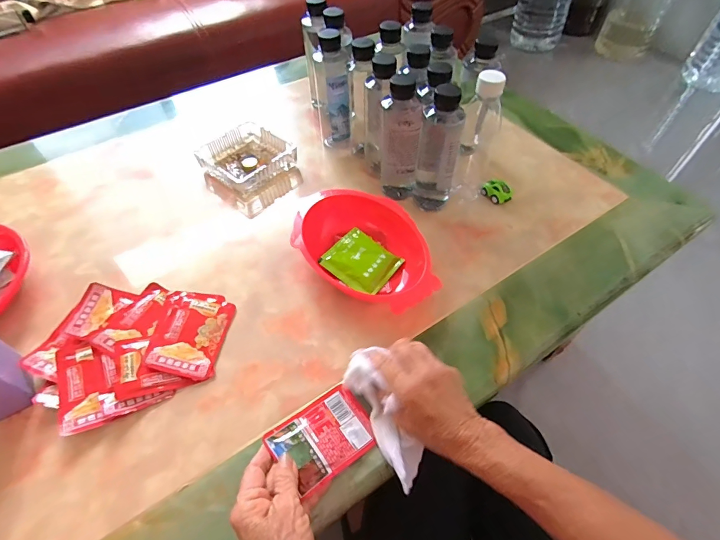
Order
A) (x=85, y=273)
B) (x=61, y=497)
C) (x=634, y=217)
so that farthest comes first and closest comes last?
(x=634, y=217) → (x=85, y=273) → (x=61, y=497)

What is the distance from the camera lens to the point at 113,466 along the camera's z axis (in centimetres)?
38.6

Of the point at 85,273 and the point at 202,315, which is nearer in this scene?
the point at 202,315

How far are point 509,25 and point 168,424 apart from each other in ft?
6.909

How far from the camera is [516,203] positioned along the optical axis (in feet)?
1.980

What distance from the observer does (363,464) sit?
0.387 meters

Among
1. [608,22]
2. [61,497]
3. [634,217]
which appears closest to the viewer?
[61,497]

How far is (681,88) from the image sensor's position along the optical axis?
62.84 inches

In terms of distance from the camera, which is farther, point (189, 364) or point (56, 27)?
point (56, 27)

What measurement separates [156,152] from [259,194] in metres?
0.227

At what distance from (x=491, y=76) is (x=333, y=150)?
293 millimetres

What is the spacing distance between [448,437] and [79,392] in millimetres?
382

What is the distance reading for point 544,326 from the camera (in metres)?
0.477

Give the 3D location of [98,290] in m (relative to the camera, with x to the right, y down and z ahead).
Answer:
(-0.318, 0.025, 0.479)

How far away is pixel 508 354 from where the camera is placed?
45.4 centimetres

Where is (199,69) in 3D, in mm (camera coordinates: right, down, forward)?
(-469, -586, 1153)

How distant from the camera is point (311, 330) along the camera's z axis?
473mm

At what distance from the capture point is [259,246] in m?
0.543

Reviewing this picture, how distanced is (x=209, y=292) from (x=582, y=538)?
0.450m

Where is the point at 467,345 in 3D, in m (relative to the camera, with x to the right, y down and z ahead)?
(0.125, 0.088, 0.459)

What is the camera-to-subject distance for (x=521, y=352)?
17.94 inches

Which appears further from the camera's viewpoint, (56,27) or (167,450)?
(56,27)

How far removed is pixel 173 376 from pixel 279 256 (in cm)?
19.4
